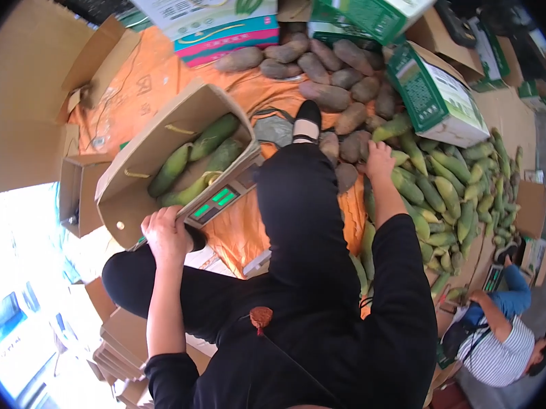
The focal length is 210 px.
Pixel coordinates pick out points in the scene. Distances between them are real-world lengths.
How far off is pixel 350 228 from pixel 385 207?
0.362 m

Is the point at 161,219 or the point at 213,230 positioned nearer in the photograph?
the point at 161,219

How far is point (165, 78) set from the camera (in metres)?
0.618

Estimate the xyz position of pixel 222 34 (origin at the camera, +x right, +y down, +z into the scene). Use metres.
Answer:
(-0.152, -0.526, 0.472)

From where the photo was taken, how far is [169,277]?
0.315m

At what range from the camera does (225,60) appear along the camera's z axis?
552mm

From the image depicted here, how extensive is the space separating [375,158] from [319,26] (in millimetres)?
456

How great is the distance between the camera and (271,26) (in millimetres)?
464

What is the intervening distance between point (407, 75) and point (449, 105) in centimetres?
16.1

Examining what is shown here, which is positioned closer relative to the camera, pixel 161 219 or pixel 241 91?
pixel 161 219

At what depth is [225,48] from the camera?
0.542m

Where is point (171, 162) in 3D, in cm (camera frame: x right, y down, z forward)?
(-26.6, -11.1, 49.8)

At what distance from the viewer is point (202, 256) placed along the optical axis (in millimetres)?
756

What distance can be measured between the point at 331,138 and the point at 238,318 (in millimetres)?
561

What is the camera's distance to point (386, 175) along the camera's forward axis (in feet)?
1.459

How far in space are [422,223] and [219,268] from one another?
753 millimetres

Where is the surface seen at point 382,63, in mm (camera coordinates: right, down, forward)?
(391, -501, 542)

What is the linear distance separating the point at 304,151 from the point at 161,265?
30.0cm

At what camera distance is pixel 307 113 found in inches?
24.01

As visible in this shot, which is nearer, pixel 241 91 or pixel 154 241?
pixel 154 241

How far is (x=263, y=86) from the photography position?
63.1cm
